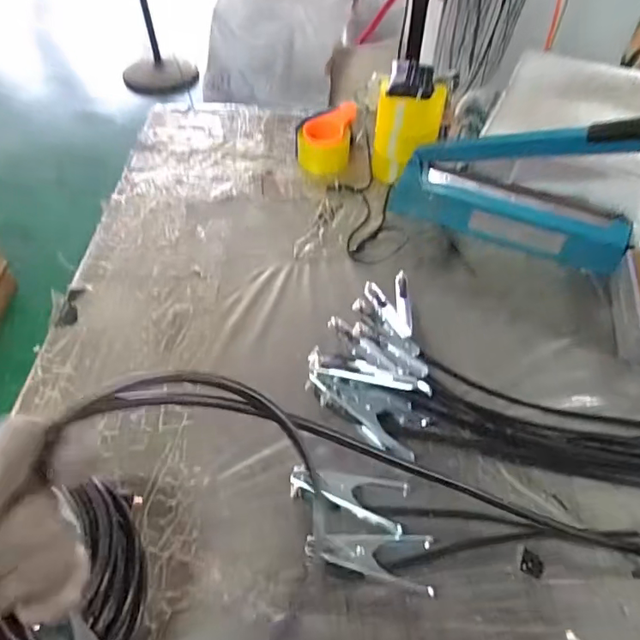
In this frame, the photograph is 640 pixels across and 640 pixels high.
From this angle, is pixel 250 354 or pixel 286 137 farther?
pixel 286 137

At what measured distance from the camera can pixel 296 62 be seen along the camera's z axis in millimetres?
1618

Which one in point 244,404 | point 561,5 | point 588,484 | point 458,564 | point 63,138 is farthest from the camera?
point 63,138

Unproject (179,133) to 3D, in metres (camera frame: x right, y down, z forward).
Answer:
(-0.294, -0.391, 1.072)

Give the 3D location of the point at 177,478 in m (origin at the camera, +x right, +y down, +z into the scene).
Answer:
(-0.170, 0.189, 0.609)

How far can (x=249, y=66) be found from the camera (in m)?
1.610

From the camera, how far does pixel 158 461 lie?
0.626 metres

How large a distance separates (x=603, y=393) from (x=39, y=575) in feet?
2.278

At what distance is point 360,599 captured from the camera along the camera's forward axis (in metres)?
0.522

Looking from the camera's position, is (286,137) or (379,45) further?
(379,45)

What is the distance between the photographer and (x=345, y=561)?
0.535 metres

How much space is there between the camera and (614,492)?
59.6 centimetres

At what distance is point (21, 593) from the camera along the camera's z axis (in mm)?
232

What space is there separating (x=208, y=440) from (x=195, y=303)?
234mm

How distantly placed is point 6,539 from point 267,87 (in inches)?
64.98

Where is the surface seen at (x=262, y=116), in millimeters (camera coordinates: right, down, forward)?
(-125, -448, 1123)

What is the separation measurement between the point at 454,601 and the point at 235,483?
26.8 centimetres

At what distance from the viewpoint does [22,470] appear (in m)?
0.249

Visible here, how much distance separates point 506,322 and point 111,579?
0.618 metres

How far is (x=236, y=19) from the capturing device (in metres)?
1.536

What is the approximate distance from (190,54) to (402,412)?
2.478 m

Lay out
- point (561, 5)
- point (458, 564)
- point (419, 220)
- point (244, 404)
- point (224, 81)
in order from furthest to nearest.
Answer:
1. point (224, 81)
2. point (561, 5)
3. point (419, 220)
4. point (458, 564)
5. point (244, 404)

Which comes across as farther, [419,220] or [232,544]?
[419,220]
